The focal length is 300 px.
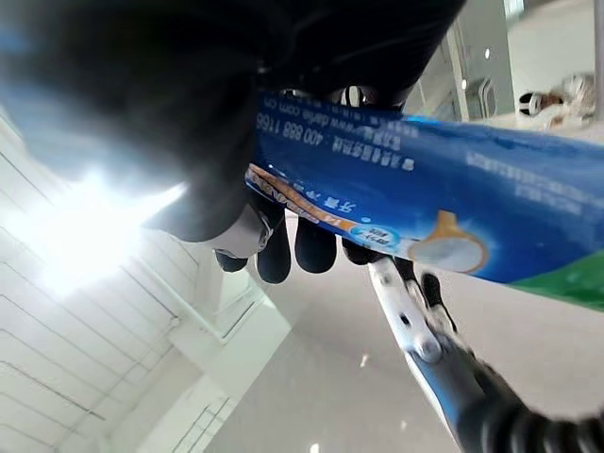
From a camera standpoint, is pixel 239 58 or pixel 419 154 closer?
pixel 239 58

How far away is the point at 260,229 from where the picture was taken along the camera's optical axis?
108mm

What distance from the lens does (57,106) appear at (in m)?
0.051

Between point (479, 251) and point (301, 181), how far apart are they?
0.209 feet

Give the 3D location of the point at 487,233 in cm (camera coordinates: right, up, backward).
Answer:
(6.2, 0.2, -9.2)

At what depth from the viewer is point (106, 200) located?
2.75 inches

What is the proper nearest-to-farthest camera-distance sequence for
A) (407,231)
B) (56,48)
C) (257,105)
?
(56,48)
(257,105)
(407,231)

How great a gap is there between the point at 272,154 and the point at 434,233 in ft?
0.185

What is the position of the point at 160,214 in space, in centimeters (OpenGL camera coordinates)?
(-3.3, 0.7, -7.6)

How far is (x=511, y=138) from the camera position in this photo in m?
0.095

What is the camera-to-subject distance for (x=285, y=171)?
9.7cm

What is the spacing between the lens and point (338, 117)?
9.5cm

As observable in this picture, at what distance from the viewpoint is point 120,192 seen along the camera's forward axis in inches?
2.67

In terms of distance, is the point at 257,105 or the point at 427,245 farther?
the point at 427,245

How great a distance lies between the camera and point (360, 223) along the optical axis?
99 millimetres

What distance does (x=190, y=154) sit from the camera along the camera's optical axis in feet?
0.209

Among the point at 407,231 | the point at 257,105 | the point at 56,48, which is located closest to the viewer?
the point at 56,48

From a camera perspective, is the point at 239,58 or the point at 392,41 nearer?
the point at 239,58

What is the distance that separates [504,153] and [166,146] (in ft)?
0.326

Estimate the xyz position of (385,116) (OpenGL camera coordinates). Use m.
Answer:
(0.031, 0.040, -0.094)

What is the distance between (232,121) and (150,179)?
2.2 cm

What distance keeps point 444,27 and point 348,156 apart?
40 mm

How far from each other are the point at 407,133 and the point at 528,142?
0.124ft
